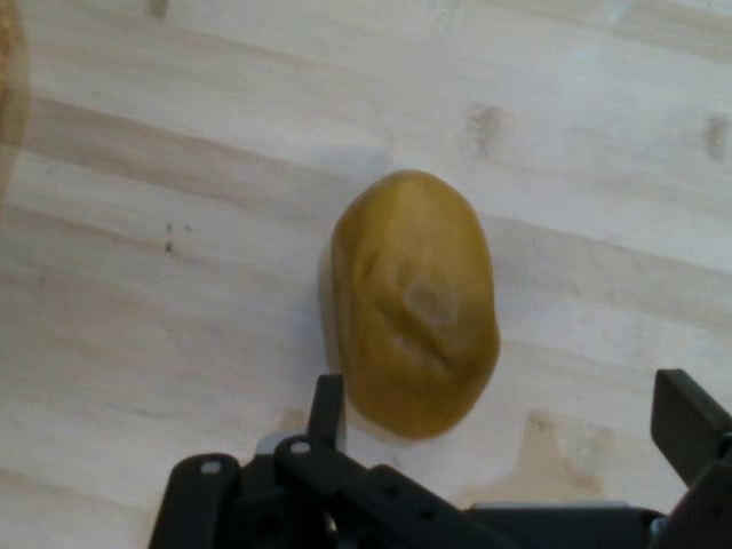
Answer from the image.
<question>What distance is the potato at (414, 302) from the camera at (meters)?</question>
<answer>~0.219 m.</answer>
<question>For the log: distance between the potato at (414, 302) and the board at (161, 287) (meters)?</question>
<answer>~0.111 m.</answer>
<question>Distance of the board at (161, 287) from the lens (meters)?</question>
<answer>~0.275 m.</answer>
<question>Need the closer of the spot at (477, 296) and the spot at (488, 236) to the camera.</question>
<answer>The spot at (477, 296).</answer>
